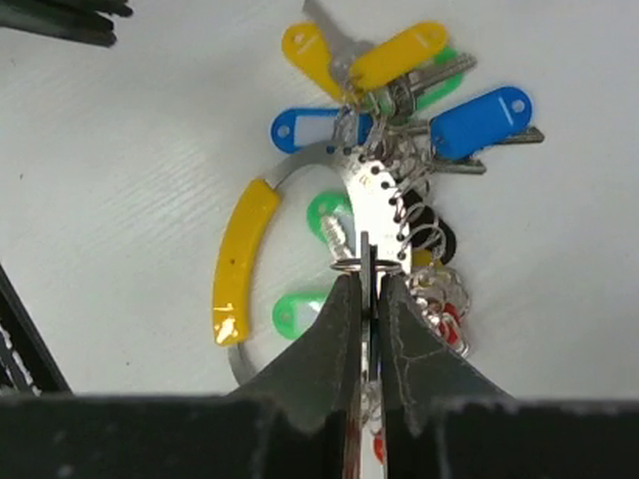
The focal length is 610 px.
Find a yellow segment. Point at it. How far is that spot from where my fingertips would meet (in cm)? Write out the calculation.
Where the fingertips would meet: at (373, 287), depth ≈ 14.9 cm
Yellow segment: at (258, 204), depth ≈ 28.5 cm
Ahead = object depth − fingertip depth = 28.5 − 14.9 = 13.6 cm
Right of the fingertips ≈ -5.5 cm
Down from the fingertips ≈ -2.3 cm
Straight-line distance = √(ahead² + right² + down²) = √(13.6² + (-5.5)² + (-2.3)²) = 14.8 cm
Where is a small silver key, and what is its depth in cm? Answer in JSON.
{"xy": [347, 48], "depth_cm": 28.6}
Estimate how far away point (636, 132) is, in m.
0.274
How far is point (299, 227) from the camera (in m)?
0.289
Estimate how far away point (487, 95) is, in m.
0.277
